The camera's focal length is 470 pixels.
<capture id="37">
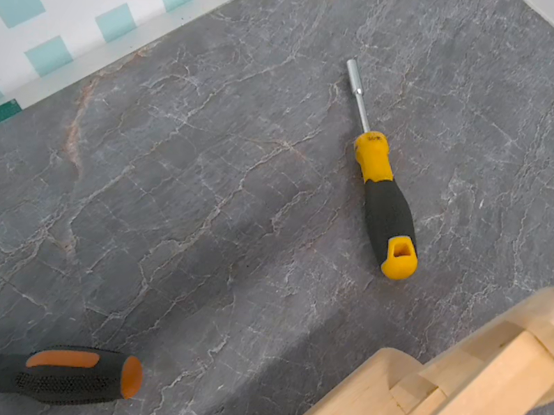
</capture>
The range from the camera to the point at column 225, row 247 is 34 cm.
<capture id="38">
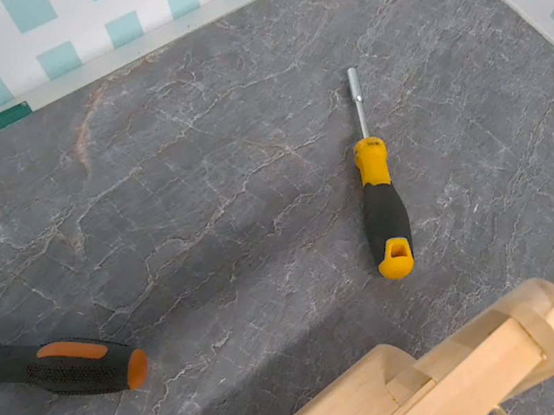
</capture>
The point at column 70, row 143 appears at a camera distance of 40 cm.
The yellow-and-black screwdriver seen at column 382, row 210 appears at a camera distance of 34 cm.
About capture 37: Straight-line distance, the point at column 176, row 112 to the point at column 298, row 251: 15 cm.
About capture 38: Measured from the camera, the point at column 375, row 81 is 43 cm away.
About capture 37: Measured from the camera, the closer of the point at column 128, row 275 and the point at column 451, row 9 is the point at column 128, row 275.
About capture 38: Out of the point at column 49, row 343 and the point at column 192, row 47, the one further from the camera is the point at column 192, row 47.
